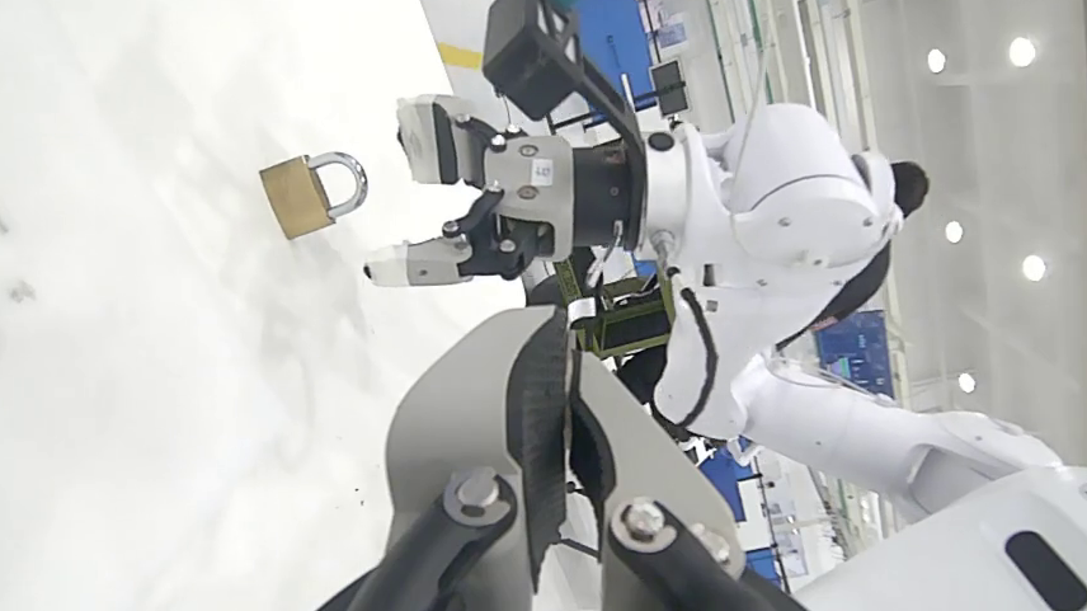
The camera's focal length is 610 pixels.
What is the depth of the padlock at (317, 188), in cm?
35.4
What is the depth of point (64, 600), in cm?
20.3
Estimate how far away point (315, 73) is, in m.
0.46
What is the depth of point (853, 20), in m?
4.81
